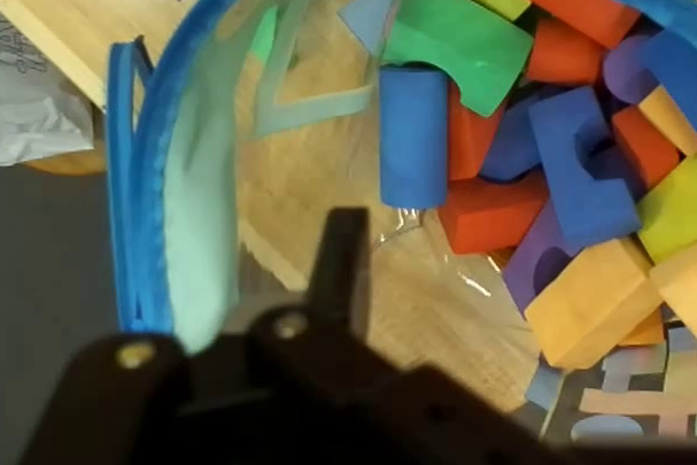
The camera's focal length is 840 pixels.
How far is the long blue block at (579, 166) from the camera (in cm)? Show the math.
Real size ≈ 8.2 cm
Opposite edges: (554, 95), (606, 240)
Size in the image = √((606 - 554)² + (240 - 95)²) = 154 px
Distance from the camera = focal length · real size / size in the image = 840 · 8.2 / 154 = 44.7 cm
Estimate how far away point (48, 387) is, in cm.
208.5
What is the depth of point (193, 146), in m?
0.31
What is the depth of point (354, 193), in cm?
58.2
